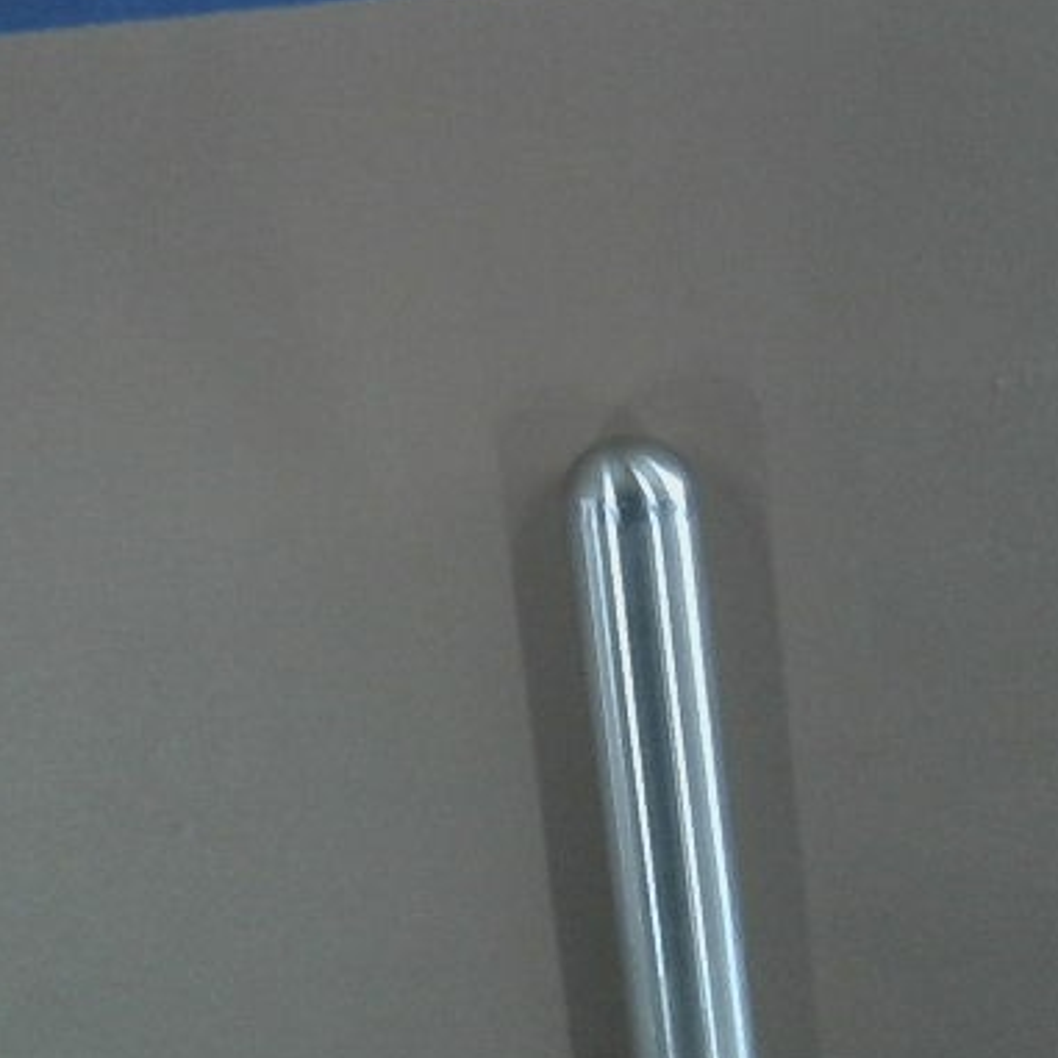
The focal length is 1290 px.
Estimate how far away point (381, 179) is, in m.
0.22
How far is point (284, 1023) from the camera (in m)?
0.27
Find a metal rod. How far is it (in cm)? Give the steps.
Pixel: (631, 509)
Endpoints: (603, 777), (719, 763)
Apparent span = √((719 - 603)² + (777 - 763)²) = 117 px
Actual span ≈ 2.2 cm
Distance from the camera = focal length · actual span / apparent span = 1290 · 2.2 / 117 = 24.3 cm
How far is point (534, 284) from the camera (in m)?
0.23
